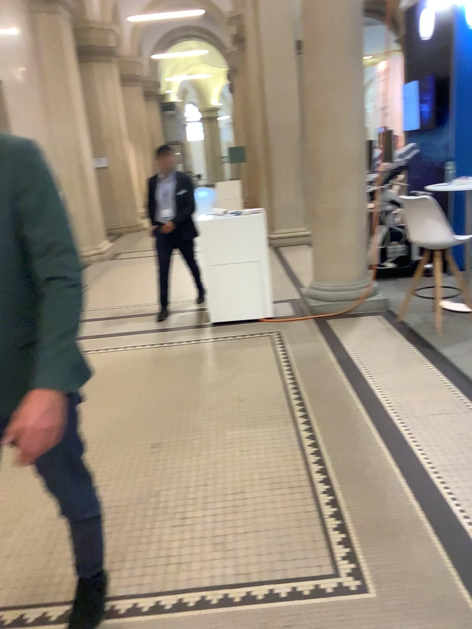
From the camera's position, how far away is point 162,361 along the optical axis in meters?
4.12

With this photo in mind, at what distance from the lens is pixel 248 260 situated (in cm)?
475

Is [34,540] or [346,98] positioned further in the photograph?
[346,98]

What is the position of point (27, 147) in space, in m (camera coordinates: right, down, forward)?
(-0.53, -0.42, 1.33)

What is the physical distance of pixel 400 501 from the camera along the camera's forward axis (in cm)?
222

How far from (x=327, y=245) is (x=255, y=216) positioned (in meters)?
0.72

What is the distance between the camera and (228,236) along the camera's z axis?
15.4 ft

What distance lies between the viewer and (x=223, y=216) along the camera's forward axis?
470 cm

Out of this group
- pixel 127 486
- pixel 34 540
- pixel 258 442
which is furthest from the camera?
pixel 258 442

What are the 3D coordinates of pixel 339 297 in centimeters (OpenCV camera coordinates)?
(97, -15, 497)

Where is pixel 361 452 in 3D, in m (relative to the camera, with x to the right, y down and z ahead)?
(0.62, 0.70, 2.61)

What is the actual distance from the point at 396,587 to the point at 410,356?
2171mm

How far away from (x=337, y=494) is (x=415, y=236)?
247cm

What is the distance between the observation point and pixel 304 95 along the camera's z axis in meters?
4.56

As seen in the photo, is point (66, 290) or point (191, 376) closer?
point (66, 290)

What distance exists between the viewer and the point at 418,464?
8.09ft

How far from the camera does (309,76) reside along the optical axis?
447cm

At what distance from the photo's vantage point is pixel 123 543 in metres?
2.15

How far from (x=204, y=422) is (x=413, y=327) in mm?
2128

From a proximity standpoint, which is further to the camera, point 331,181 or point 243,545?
point 331,181

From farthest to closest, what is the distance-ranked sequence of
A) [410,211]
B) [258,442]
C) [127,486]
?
[410,211], [258,442], [127,486]

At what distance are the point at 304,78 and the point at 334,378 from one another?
2.66m

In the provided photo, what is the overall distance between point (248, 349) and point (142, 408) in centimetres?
116
